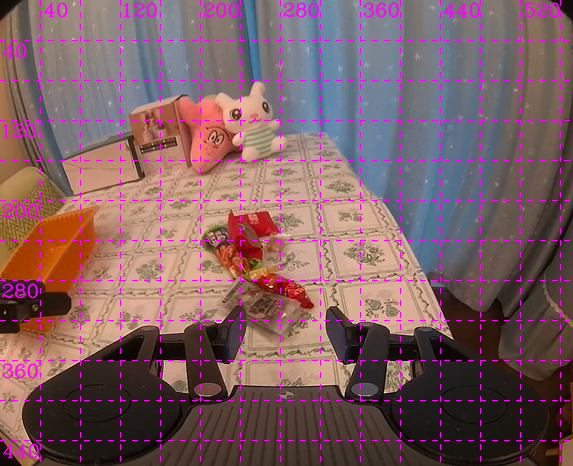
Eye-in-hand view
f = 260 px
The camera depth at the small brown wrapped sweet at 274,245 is 35.8 cm.
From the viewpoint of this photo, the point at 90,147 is 55.9 cm away.
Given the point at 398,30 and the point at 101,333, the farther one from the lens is the point at 398,30.
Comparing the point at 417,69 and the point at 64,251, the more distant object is the point at 417,69.
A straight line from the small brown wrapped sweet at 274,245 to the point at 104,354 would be 30.0 cm long.
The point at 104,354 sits 6.4 cm from the camera.
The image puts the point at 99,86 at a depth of 76.0 cm.
